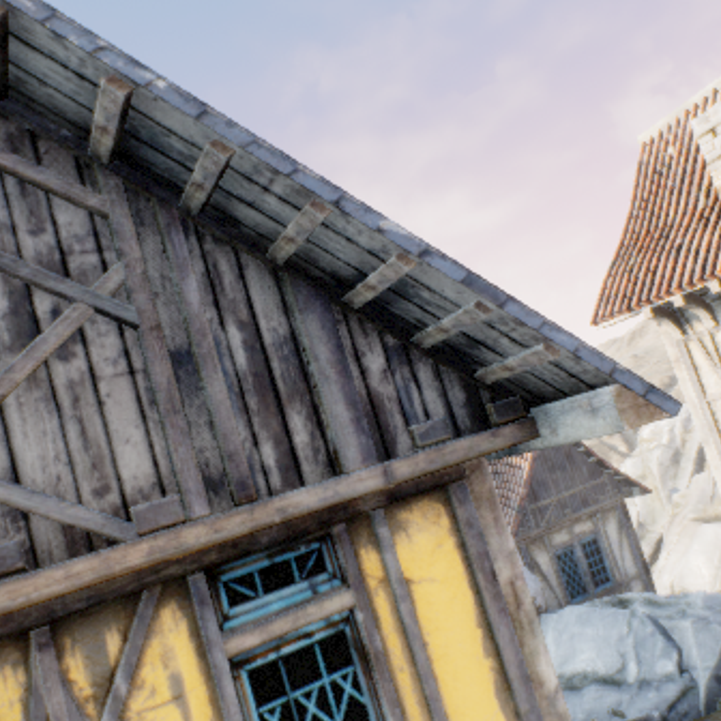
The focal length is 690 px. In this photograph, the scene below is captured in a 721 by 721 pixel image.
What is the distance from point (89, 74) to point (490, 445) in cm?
276

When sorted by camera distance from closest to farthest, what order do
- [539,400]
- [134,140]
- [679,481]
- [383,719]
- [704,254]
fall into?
1. [134,140]
2. [383,719]
3. [539,400]
4. [704,254]
5. [679,481]

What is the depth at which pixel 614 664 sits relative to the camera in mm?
13791

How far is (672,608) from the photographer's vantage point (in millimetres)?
14389

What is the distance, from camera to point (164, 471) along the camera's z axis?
10.3 ft

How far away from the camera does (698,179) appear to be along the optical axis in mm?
10412

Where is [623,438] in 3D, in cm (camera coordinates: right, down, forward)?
(2139, 647, 5754)

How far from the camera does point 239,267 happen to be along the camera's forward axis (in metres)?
3.58

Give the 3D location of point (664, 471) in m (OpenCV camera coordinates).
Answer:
(19.14, 7.05, 44.64)

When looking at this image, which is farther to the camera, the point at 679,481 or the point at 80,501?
the point at 679,481

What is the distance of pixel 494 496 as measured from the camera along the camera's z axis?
4272mm

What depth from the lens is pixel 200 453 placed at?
3.23 metres

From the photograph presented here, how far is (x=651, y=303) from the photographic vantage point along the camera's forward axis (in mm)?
9981

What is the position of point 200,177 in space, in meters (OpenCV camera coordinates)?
(-0.76, -0.86, 3.19)

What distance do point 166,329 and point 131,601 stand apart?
1302 mm

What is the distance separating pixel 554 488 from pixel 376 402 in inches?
597

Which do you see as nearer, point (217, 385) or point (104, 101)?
point (104, 101)

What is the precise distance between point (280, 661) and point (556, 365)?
209 centimetres

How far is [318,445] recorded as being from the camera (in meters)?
3.52

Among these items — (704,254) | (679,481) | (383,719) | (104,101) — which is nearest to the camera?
(104,101)

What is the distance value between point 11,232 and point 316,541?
2149 millimetres

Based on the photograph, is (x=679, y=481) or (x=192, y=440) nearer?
(x=192, y=440)

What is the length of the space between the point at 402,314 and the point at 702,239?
292 inches
